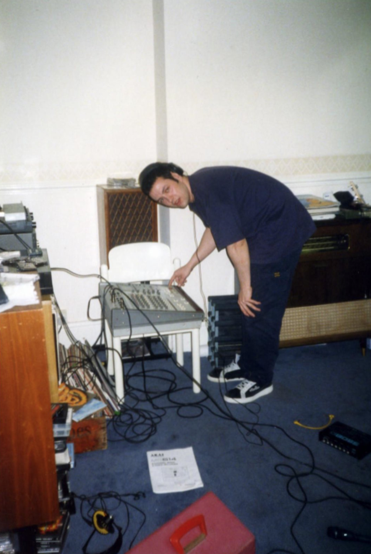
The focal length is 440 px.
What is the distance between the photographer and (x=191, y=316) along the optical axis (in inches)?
87.1

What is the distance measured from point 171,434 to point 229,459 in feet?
1.05

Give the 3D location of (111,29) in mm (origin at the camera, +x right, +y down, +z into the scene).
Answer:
(-452, -1506, 2648)

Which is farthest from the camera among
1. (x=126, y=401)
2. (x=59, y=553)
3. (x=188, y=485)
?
(x=126, y=401)

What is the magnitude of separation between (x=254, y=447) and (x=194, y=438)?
29 centimetres

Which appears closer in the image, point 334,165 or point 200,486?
point 200,486

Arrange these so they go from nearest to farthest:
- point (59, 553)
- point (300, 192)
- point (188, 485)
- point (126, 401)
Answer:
point (59, 553) → point (188, 485) → point (126, 401) → point (300, 192)

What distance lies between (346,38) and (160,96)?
124cm

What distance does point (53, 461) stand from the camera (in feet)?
3.99

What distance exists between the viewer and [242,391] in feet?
7.79

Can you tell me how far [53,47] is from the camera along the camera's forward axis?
8.46 ft

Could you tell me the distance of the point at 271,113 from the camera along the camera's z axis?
2.74 metres

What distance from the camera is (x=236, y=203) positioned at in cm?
212

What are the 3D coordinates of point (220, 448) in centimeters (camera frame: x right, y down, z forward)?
(16, 79, 202)

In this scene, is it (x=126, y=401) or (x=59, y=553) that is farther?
(x=126, y=401)

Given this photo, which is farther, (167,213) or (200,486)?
(167,213)

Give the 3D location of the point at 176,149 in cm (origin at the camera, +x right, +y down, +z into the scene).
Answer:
(-5, -77, 262)

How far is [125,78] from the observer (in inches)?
108

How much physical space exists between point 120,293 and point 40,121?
3.97ft

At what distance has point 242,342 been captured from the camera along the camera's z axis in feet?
8.17

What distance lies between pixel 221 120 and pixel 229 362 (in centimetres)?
149

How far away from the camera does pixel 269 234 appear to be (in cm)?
219

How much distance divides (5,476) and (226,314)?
5.56 feet
